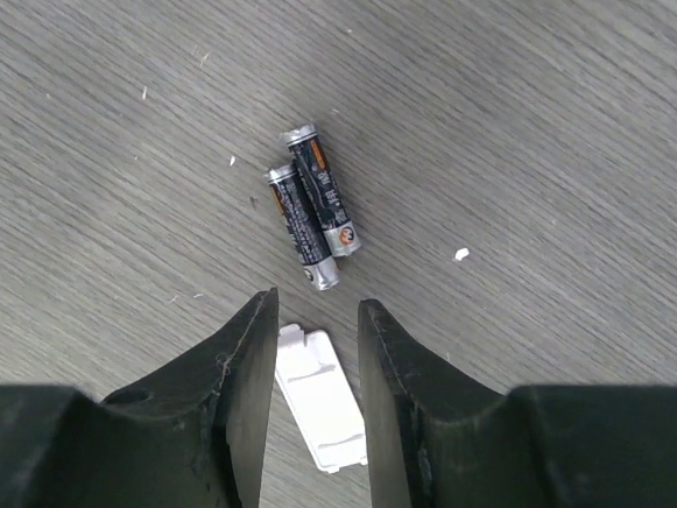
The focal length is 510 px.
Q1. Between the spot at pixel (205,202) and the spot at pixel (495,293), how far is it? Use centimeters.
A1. 10.2 cm

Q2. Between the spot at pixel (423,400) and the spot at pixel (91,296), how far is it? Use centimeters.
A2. 14.9 cm

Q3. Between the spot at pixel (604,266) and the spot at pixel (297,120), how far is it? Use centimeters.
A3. 11.0 cm

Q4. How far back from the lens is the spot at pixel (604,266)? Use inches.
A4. Somewhere near 6.5 in.

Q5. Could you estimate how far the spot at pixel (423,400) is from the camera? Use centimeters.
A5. 7.3 cm, roughly.

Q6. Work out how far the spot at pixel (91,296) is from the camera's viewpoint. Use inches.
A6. About 7.1 in.

